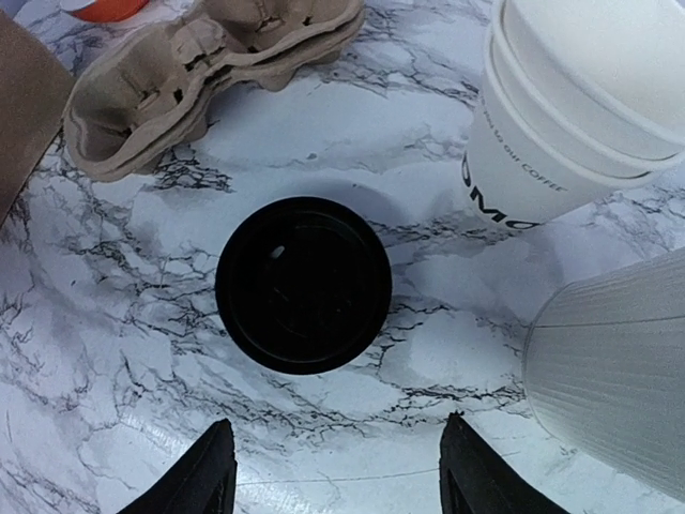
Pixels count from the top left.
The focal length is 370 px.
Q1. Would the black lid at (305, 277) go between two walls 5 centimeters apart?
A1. no

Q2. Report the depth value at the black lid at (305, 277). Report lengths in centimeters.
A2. 20.1 centimeters

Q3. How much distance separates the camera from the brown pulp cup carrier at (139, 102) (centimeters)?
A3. 23.5 centimeters

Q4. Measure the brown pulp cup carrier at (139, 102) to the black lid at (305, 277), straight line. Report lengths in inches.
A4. 7.3 inches

